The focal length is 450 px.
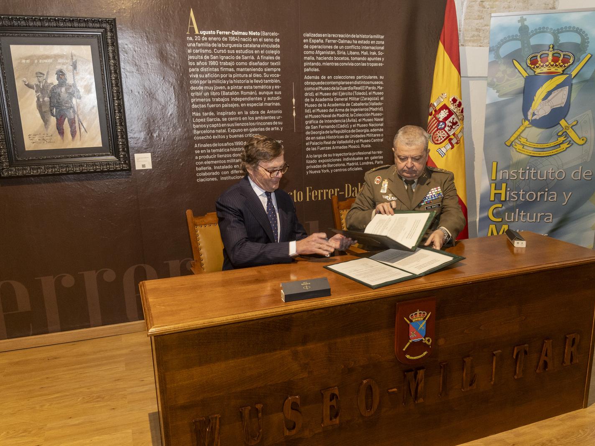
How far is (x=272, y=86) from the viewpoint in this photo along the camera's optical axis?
11.8 ft

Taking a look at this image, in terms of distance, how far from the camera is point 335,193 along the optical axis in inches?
155

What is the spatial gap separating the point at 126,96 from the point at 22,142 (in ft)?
2.55

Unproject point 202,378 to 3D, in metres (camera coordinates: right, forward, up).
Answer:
(-0.35, 1.68, -0.58)

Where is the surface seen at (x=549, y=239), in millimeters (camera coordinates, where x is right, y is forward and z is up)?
(1491, 2659, -95)

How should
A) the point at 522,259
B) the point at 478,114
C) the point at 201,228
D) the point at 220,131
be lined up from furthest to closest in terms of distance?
the point at 478,114, the point at 220,131, the point at 201,228, the point at 522,259

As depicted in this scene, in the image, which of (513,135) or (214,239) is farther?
(513,135)

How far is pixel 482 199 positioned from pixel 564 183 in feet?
2.26

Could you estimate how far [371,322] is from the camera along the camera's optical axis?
1.92 meters

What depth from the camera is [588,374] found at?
2464 millimetres

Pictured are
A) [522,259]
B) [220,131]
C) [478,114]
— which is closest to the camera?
[522,259]

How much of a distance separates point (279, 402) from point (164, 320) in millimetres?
582

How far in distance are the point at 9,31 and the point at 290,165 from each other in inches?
85.2

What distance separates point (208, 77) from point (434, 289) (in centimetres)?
238

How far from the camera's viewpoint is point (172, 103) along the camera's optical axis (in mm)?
3378

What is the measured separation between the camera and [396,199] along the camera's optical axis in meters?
2.84

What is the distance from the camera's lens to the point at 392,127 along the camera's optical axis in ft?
13.1

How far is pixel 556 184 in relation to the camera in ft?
13.1

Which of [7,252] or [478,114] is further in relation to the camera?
[478,114]

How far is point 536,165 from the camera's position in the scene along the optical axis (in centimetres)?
400

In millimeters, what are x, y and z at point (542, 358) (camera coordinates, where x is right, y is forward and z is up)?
(1253, 2306, -694)

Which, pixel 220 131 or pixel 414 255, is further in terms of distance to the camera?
pixel 220 131

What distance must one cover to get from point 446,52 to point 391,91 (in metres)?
0.54
